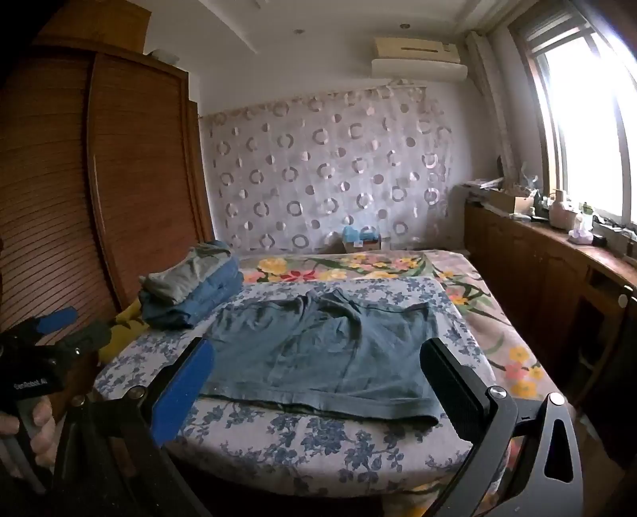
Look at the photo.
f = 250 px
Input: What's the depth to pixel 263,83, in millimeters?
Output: 1940 millimeters.
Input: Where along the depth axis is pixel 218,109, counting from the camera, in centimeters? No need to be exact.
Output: 207 centimeters.
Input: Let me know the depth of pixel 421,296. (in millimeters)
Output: 348 millimeters.
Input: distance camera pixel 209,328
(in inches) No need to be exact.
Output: 12 inches.
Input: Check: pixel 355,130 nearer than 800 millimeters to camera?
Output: No.
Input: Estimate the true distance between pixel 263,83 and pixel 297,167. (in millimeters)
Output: 945 millimeters.
